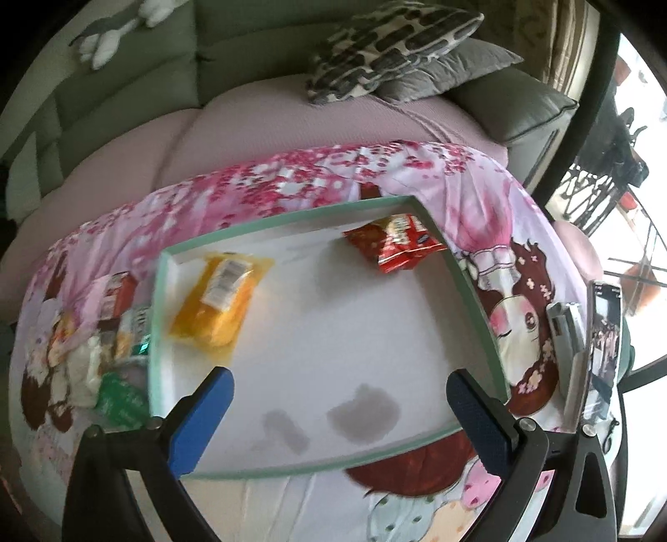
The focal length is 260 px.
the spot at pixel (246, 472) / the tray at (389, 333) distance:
6.8 inches
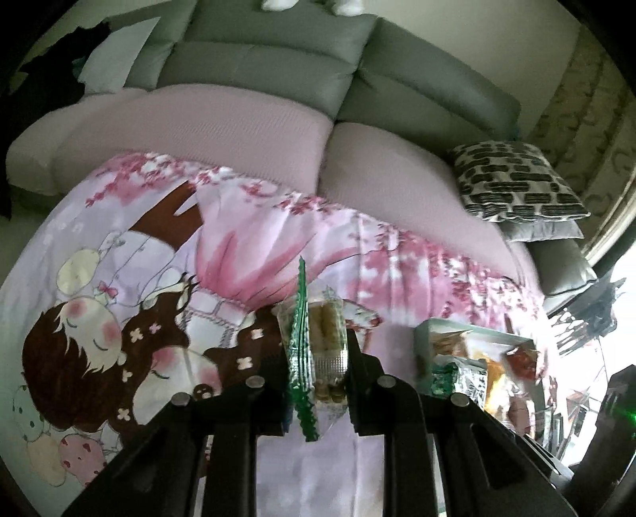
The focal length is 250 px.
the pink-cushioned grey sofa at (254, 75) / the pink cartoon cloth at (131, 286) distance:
32.7 inches
